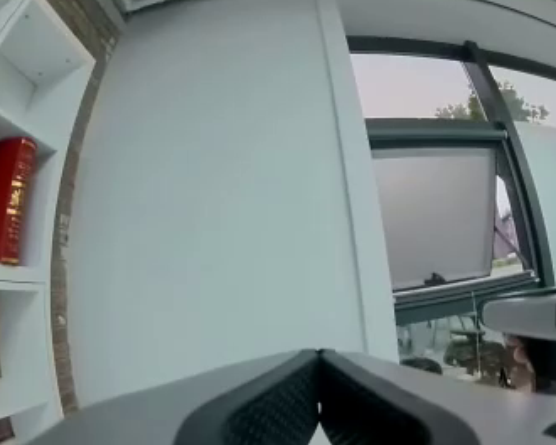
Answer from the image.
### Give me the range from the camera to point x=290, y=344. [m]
0.69 m

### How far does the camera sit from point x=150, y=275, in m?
0.79 m

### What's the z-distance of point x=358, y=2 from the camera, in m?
1.07 m

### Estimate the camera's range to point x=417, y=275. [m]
1.20 m

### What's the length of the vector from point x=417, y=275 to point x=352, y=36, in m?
1.43 m

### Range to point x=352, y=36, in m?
1.27 m

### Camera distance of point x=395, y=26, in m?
1.18 m

